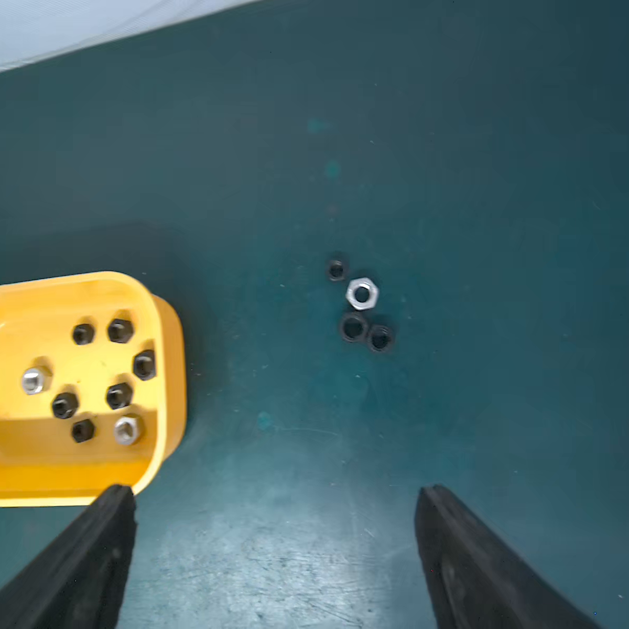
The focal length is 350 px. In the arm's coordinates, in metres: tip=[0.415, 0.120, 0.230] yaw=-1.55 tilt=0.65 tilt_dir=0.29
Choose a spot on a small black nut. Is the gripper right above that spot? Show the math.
Small black nut: pixel (119, 394)
Going straight down, the gripper lands at: (314, 414)
Error right in the image ≈ -0.185 m
Error up in the image ≈ 0.013 m
Image right, in the arm's axes = (cos(yaw), sin(yaw)) = (cos(-1.55), sin(-1.55)) = (0.021, -1.000)
Image up, in the arm's axes = (-sin(yaw), cos(yaw)) = (1.000, 0.021)
Move = error right × image right + error up × image up = -0.185 × (0.021, -1.000) + 0.013 × (1.000, 0.021) = (0.009, 0.185) m
Target = tip + move = (0.415, 0.120) + (0.009, 0.185) = (0.424, 0.305) m
Distance to move = √(0.009² + 0.185²) = 0.185 m
Lined up (within 0.02 m)? 0.185 ≥ 0.02, so no
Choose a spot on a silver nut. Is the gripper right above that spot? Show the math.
Silver nut: pixel (360, 286)
Going straight down, the gripper lands at: (314, 414)
Error right in the image ≈ 0.041 m
Error up in the image ≈ 0.101 m
Image right, in the arm's axes = (cos(yaw), sin(yaw)) = (cos(-1.55), sin(-1.55)) = (0.021, -1.000)
Image up, in the arm's axes = (-sin(yaw), cos(yaw)) = (1.000, 0.021)
Move = error right × image right + error up × image up = 0.041 × (0.021, -1.000) + 0.101 × (1.000, 0.021) = (0.102, -0.039) m
Target = tip + move = (0.415, 0.120) + (0.102, -0.039) = (0.517, 0.081) m
Distance to move = √(0.102² + (-0.039)²) = 0.109 m
Lined up (within 0.02 m)? 0.109 ≥ 0.02, so no
